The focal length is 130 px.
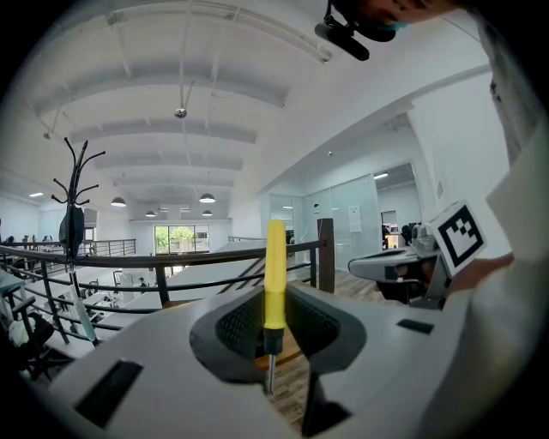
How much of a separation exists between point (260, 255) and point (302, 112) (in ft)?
7.286

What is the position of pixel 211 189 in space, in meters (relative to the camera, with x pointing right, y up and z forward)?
(-3.049, 1.516, 5.908)

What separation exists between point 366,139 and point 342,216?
2117 millimetres

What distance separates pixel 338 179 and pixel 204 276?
4.031m

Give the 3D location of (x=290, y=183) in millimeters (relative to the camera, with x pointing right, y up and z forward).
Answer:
(613, 1369, 4560)

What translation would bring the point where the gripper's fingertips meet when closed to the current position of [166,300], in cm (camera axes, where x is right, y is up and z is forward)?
(-80.1, -54.3, 59.5)

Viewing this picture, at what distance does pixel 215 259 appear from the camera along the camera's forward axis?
2.993 ft

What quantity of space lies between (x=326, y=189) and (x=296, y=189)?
46.79 inches

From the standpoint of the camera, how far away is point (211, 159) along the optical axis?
13.811 ft

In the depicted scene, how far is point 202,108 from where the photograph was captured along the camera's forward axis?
2.187 metres

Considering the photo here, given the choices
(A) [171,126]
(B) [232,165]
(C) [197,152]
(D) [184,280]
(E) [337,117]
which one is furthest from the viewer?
(B) [232,165]

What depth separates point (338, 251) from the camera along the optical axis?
3.458 m

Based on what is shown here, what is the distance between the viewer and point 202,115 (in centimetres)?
238.5

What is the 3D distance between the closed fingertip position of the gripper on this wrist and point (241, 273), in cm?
266.6

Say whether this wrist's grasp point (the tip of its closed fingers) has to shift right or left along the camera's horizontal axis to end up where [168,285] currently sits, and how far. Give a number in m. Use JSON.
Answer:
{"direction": "left", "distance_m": 0.792}

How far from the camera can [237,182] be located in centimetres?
544.1

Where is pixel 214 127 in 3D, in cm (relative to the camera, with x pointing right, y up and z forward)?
(-160.4, 252.8, 286.0)

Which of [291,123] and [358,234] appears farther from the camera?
[358,234]

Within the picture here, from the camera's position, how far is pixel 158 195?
4.998 m

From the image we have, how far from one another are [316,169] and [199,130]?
12.239 feet

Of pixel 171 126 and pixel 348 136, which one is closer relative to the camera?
pixel 348 136

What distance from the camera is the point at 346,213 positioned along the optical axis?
3.222 meters

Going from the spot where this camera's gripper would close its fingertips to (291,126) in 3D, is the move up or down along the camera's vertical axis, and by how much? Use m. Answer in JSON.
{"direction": "up", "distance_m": 1.731}

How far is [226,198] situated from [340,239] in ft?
18.355

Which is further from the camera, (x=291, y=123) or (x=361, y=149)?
(x=361, y=149)

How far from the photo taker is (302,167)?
2.099 meters

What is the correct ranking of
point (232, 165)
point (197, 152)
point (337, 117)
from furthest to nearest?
point (232, 165) → point (197, 152) → point (337, 117)
